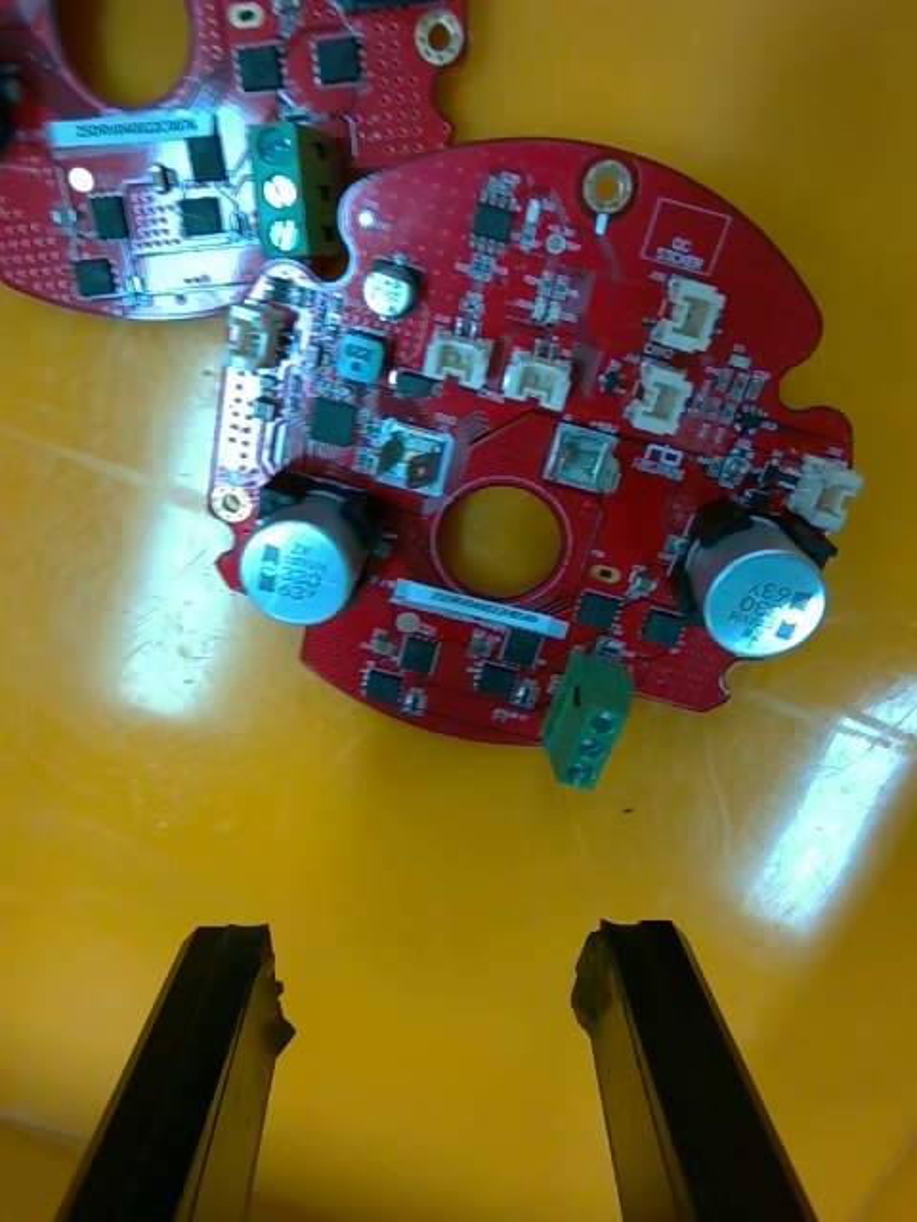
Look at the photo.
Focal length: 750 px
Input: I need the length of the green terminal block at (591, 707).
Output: 2.0 centimeters.
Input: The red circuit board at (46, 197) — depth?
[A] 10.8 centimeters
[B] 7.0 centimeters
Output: A
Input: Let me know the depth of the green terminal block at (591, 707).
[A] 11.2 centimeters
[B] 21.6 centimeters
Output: A
